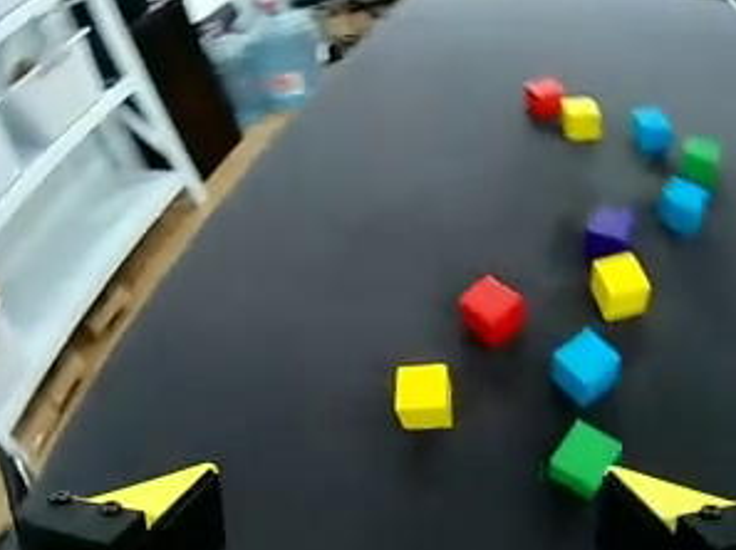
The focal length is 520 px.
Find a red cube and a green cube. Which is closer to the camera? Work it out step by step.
Red cube: at (491, 308), depth ≈ 33.9 cm
Green cube: at (578, 464), depth ≈ 25.9 cm
Comparison: 25.9 < 33.9
Answer: green cube
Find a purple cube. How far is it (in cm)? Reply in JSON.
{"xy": [608, 236], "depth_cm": 35.8}
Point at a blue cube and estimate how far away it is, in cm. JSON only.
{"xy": [586, 365], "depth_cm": 29.6}
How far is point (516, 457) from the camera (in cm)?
29.8
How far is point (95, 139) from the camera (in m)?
1.778
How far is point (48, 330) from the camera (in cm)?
133.1
